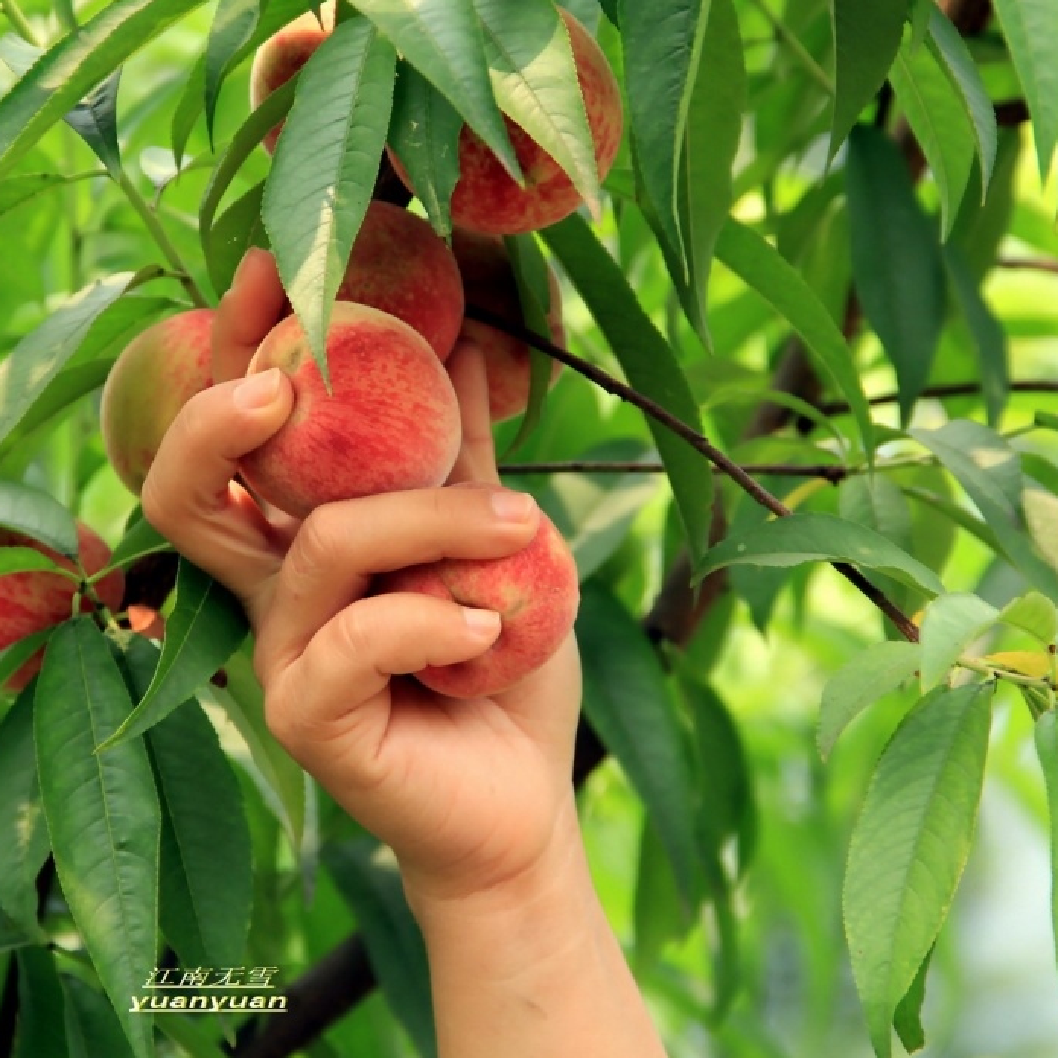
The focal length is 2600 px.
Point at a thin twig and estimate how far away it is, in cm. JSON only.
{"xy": [697, 448], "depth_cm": 67.0}
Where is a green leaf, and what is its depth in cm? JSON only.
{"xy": [101, 816], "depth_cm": 63.2}
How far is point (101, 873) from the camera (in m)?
0.622
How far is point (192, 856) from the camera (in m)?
0.680
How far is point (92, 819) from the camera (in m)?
0.632
